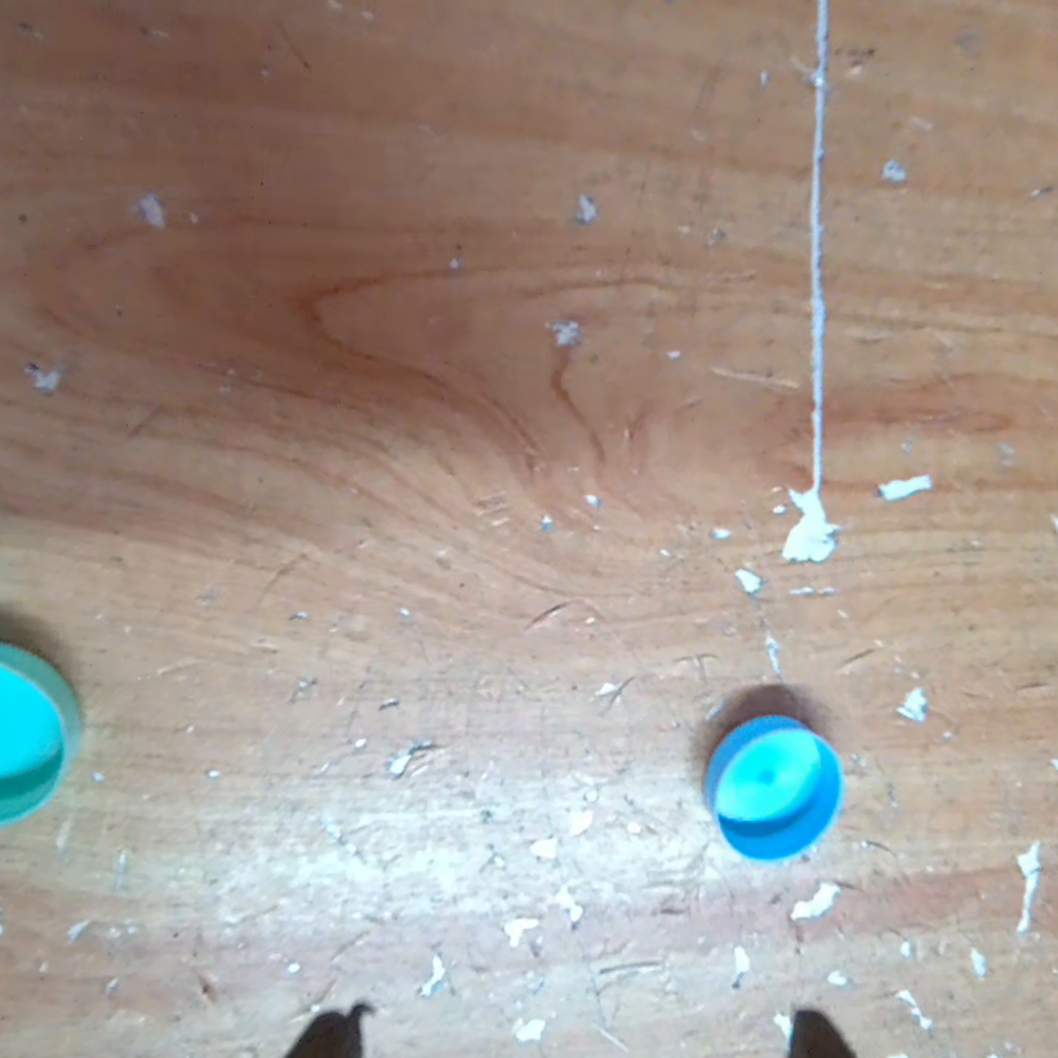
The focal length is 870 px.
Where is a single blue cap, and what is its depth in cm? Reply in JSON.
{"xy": [773, 786], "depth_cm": 17.3}
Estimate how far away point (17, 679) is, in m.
0.13
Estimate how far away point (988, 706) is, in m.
0.18
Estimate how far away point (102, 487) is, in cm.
13.4
